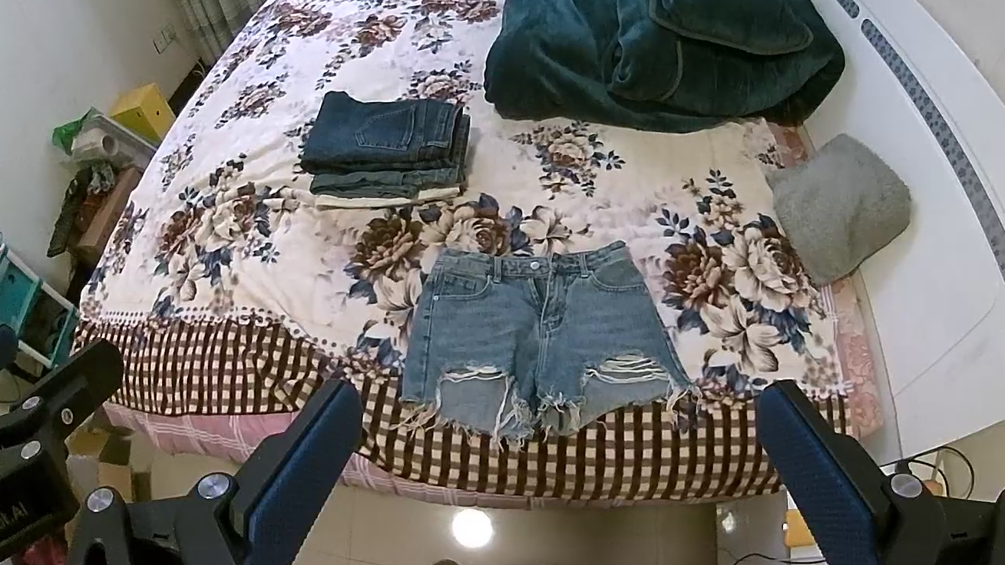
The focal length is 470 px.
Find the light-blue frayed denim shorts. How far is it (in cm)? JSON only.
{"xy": [540, 333], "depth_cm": 82.3}
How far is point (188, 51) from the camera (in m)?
1.98
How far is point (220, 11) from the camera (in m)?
1.85
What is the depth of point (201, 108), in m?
1.20
